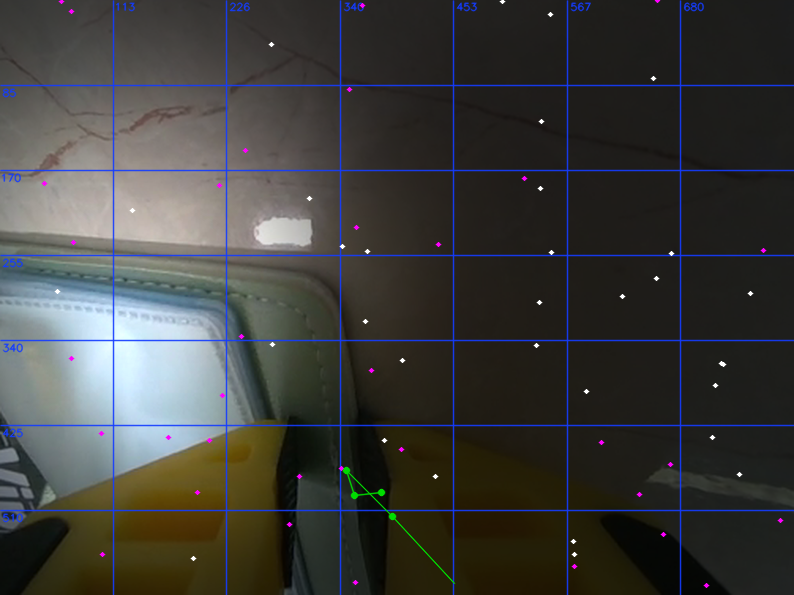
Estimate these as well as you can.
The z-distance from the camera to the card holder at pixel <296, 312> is 8 centimeters.
